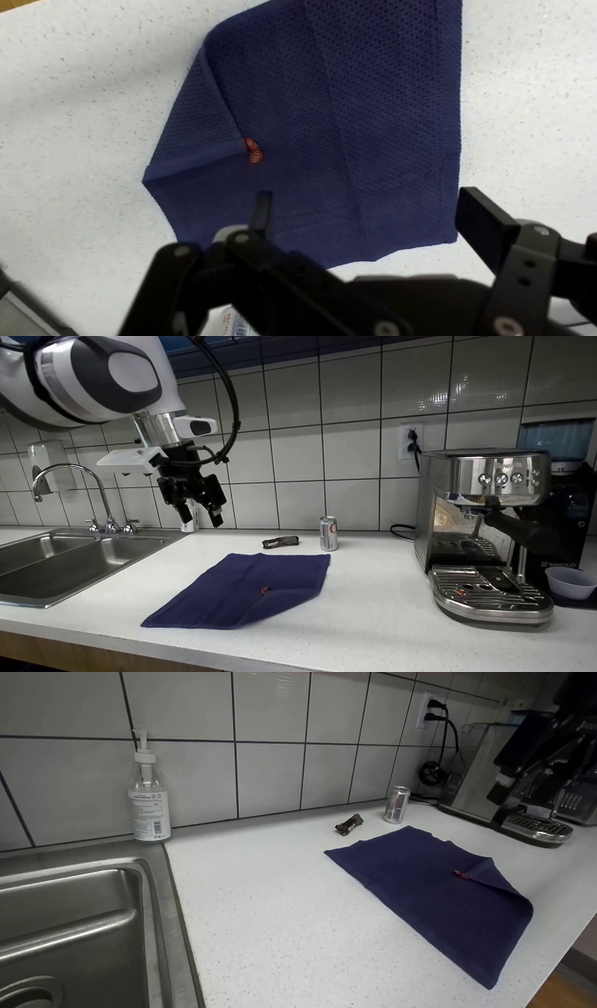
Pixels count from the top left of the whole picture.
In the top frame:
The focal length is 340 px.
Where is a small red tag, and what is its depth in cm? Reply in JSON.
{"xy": [255, 155], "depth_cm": 36.0}
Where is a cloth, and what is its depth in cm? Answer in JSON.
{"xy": [382, 117], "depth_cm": 34.6}
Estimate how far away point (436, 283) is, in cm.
9.3
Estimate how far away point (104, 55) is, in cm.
31.0
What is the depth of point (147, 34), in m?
0.302
